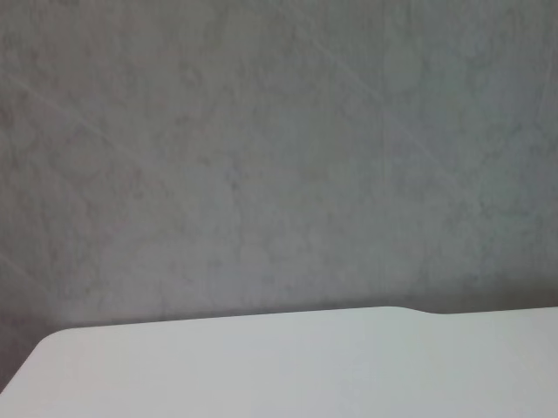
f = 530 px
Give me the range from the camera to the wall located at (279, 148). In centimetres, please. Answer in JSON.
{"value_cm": 54.7}

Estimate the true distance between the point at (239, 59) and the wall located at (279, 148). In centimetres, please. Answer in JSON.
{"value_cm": 9.6}

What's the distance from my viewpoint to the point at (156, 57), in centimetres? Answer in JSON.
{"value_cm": 51.7}

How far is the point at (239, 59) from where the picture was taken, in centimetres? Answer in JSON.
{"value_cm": 51.8}

